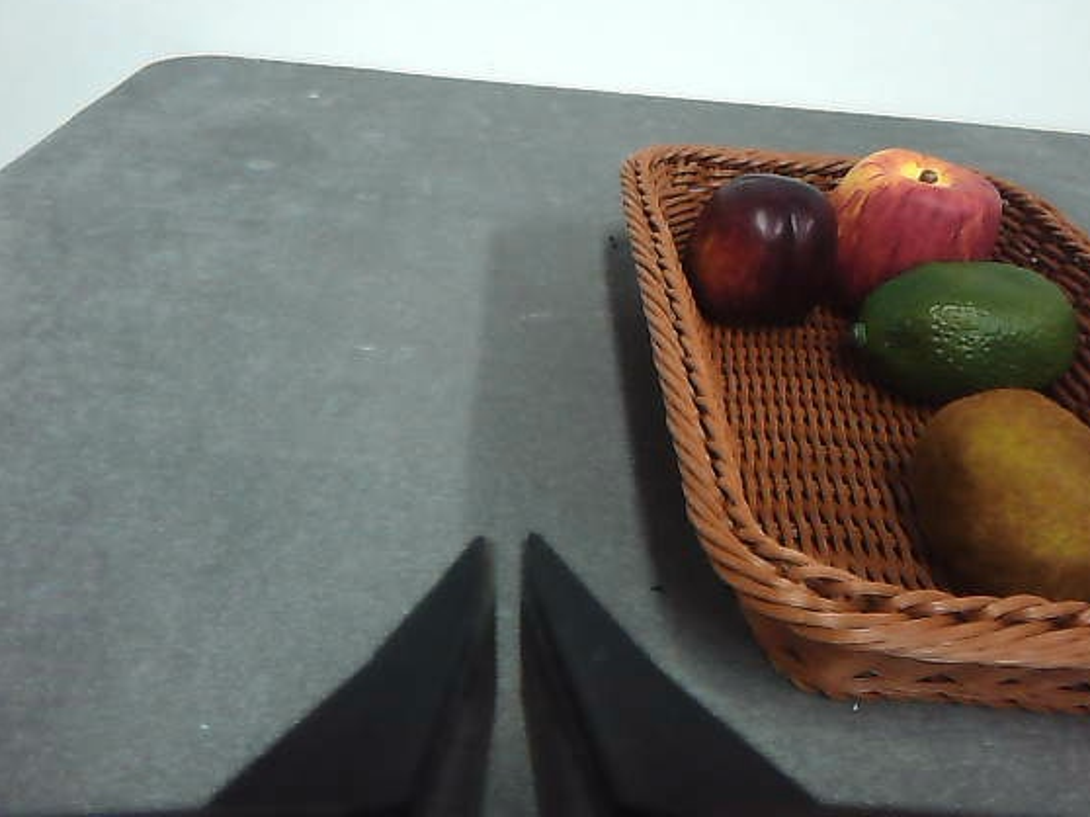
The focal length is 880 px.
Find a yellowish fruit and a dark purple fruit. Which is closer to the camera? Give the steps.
Yellowish fruit: at (1022, 495), depth ≈ 24.7 cm
Dark purple fruit: at (764, 245), depth ≈ 36.3 cm
Comparison: 24.7 < 36.3
Answer: yellowish fruit
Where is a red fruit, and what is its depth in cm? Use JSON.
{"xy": [907, 212], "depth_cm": 36.5}
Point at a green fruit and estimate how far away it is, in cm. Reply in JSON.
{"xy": [965, 327], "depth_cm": 32.5}
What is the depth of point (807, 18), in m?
0.681
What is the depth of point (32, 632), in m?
0.242
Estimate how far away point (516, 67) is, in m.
0.704
